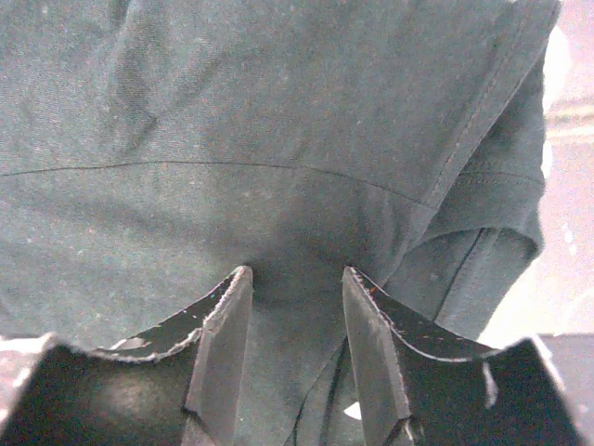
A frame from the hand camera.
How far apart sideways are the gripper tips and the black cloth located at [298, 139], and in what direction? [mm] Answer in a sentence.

The horizontal offset in the image from the tool tip to the black cloth is 1 mm to the right.

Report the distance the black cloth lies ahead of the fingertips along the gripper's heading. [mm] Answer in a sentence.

The forward distance from the fingertips along the gripper's pointing direction to the black cloth is 27 mm.

